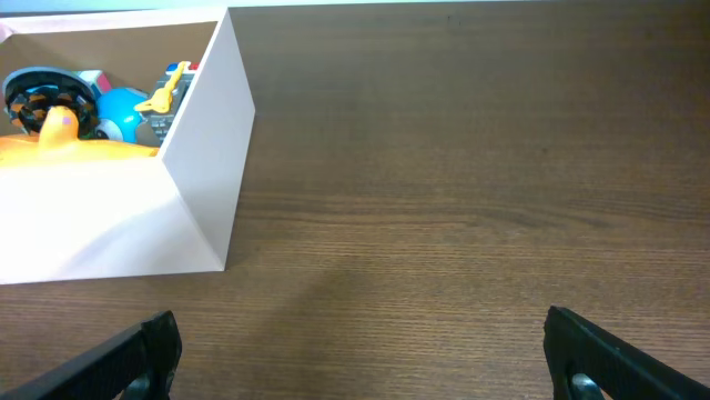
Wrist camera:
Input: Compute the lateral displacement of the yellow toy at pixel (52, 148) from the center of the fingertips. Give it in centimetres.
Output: left 19.9
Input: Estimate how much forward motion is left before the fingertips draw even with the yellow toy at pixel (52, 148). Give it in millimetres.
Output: 155
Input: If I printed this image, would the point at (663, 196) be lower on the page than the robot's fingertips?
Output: no
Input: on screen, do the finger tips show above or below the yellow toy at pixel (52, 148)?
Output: below
